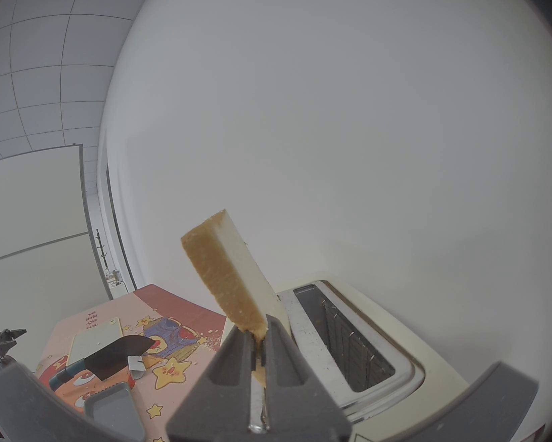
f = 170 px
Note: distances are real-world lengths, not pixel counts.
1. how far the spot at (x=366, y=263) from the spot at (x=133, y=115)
About 107.4 centimetres
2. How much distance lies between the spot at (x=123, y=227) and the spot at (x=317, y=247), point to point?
About 155.5 centimetres
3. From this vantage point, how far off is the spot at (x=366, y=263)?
About 20.8 centimetres
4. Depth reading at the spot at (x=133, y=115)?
About 61.4 centimetres
